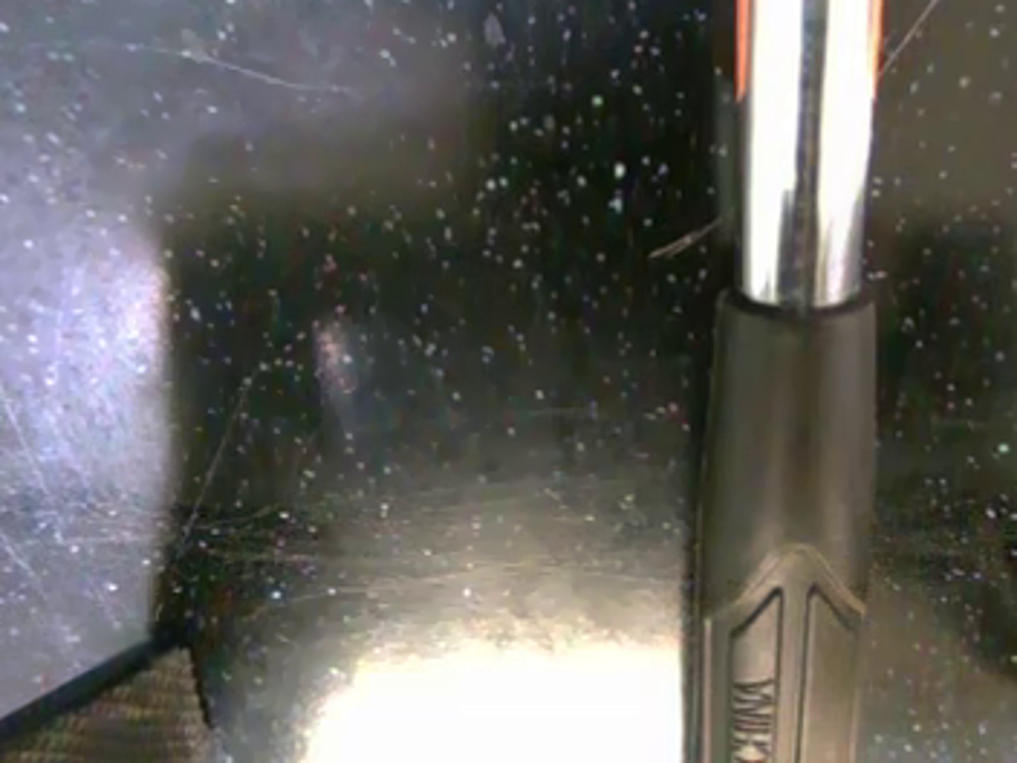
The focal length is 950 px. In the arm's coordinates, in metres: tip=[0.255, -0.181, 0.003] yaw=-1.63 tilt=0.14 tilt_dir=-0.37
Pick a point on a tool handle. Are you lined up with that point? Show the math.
Tool handle: at (772, 591)
Where the gripper would land: (639, 655)
Offset right in the picture ≈ 0.011 m
Offset up in the picture ≈ 0.015 m
Picture right, in the arm's axes = (cos(yaw), sin(yaw)) = (cos(-1.63), sin(-1.63)) = (-0.059, -0.998)
Picture up, in the arm's axes = (-sin(yaw), cos(yaw)) = (0.998, -0.059)
Move = offset right * picture right + offset up * picture up = 0.011 * (-0.059, -0.998) + 0.015 * (0.998, -0.059) = (0.014, -0.012) m
New position = tip + move = (0.255, -0.181) + (0.014, -0.012) = (0.269, -0.193) m
Distance to move = sqrt(0.014^2 + (-0.012)^2) = 0.018 m
Lined up (within 0.02 m)? 0.018 < 0.02, so yes
